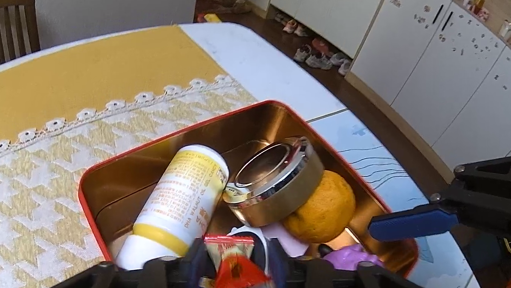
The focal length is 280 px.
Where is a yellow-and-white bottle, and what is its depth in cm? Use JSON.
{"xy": [179, 205], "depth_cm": 17.0}
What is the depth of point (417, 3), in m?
1.185
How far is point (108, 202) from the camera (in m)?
0.195
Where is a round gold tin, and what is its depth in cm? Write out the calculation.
Location: (277, 186)
Endpoints: (235, 216), (314, 149)
Size in pixels = √((314 − 235)² + (216 − 149)²) = 104 px
Physical size ≈ 7.0 cm
Distance from the camera = focal length × physical size ÷ size in pixels = 280 × 7.0 ÷ 104 = 18.8 cm
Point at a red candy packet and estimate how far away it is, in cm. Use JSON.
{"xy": [236, 262], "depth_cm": 13.4}
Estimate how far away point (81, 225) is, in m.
0.198
